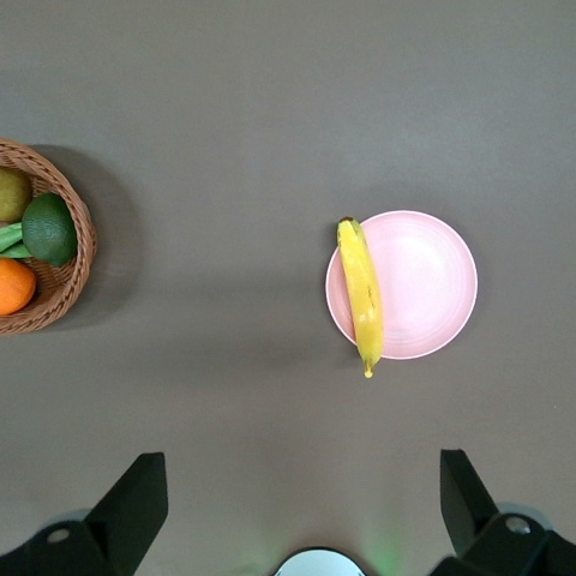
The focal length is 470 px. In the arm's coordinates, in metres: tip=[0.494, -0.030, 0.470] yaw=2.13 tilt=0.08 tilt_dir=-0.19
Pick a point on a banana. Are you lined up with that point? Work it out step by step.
Banana: at (361, 281)
Going straight down, the gripper lands at: (340, 276)
Offset right in the image ~ 0.026 m
Offset up in the image ~ -0.001 m
Image right, in the arm's axes = (cos(yaw), sin(yaw)) = (cos(2.13), sin(2.13)) = (-0.531, 0.848)
Image up, in the arm's axes = (-sin(yaw), cos(yaw)) = (-0.848, -0.531)
Move = offset right * image right + offset up * image up = 0.026 * (-0.531, 0.848) + (-0.001) * (-0.848, -0.531) = (-0.013, 0.023) m
New position = tip + move = (0.494, -0.030) + (-0.013, 0.023) = (0.481, -0.007) m
Distance to move = sqrt((-0.013)**2 + 0.023**2) = 0.026 m
Lined up (within 0.02 m)? 0.026 >= 0.02, so no
